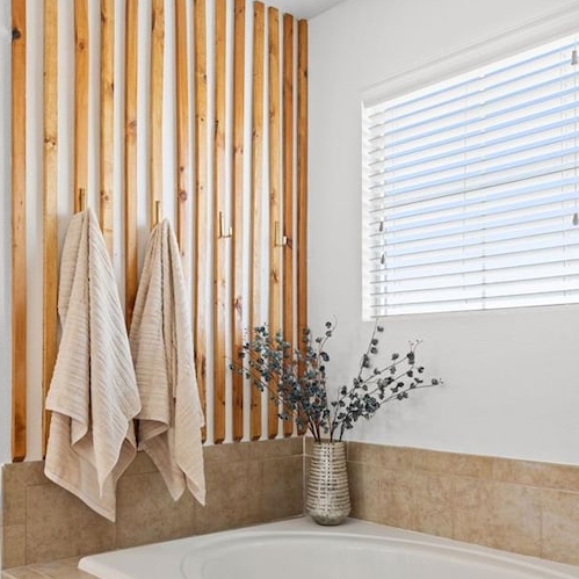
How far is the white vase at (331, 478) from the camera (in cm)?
265.6
